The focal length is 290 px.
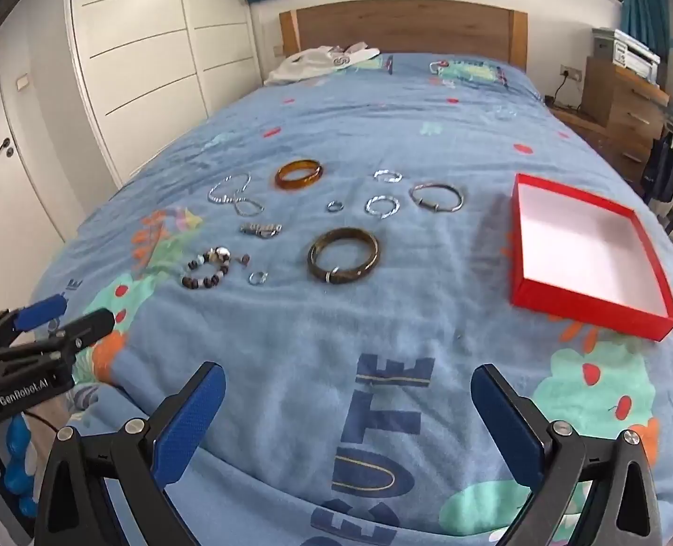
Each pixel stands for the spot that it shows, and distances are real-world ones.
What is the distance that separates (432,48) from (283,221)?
1.703m

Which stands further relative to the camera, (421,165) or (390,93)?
(390,93)

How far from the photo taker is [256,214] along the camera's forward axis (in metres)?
0.380

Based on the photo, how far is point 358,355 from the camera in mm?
223

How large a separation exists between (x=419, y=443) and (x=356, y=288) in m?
0.147

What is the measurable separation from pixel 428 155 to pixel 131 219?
22.34 inches

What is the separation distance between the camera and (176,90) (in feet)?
3.627

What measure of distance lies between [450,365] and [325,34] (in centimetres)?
202.1

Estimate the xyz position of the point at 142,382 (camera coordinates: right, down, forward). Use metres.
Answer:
(-0.196, 0.107, 0.228)

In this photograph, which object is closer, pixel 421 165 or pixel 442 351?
pixel 442 351

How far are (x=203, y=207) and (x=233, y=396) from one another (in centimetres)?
31.5

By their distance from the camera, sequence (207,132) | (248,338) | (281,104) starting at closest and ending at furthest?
(248,338)
(207,132)
(281,104)

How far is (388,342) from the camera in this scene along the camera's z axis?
0.227m

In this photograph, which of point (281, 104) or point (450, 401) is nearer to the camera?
point (450, 401)

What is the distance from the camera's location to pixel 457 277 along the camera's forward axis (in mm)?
255

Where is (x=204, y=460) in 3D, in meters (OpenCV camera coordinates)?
(-0.108, 0.149, 0.180)

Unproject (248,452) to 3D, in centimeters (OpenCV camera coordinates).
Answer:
(-6.9, 13.8, 18.5)

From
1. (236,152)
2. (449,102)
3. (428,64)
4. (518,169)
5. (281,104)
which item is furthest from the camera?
(428,64)

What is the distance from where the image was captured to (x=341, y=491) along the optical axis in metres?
0.161

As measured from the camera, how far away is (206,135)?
0.734 meters

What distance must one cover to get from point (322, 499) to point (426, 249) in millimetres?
244

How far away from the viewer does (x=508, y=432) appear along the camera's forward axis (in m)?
0.065

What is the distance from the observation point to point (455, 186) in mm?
363
